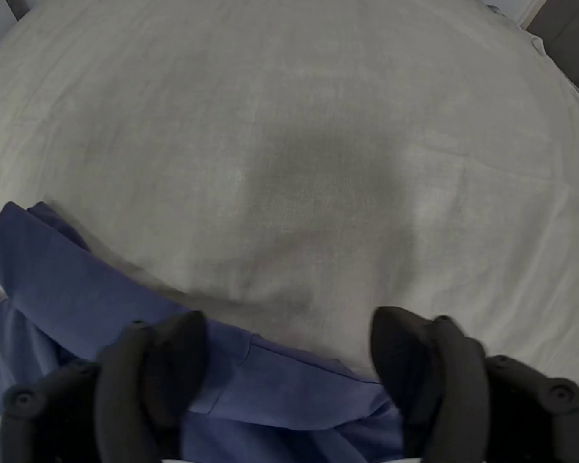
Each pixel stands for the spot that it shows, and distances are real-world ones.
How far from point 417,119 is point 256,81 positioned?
0.448 ft

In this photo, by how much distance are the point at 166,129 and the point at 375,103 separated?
16.5 cm

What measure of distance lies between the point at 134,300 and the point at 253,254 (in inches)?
3.16

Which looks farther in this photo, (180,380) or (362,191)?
(362,191)

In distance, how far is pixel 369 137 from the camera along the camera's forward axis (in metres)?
0.159

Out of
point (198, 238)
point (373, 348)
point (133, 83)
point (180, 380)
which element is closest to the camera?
point (180, 380)

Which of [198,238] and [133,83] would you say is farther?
[133,83]

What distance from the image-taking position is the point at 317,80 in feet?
0.553

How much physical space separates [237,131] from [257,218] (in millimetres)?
65

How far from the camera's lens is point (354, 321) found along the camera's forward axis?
0.136 metres

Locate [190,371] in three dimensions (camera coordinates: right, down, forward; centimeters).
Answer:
(-4.3, 6.3, 9.0)

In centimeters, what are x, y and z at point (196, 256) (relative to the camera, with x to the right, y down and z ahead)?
(-5.5, 1.6, 13.7)

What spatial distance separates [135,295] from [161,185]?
0.238 ft

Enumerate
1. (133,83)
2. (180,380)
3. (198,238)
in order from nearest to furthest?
(180,380) → (198,238) → (133,83)

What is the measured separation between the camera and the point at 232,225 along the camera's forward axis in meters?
0.142

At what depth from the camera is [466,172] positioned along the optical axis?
159mm

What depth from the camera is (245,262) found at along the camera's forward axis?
5.46 inches

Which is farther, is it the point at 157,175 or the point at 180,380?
the point at 157,175

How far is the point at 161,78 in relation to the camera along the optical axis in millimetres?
162

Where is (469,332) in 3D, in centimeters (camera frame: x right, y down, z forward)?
(13.1, 7.9, 13.7)

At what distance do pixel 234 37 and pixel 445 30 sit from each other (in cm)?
30.0

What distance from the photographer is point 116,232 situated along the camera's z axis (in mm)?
136

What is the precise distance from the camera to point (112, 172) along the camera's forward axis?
14.3cm
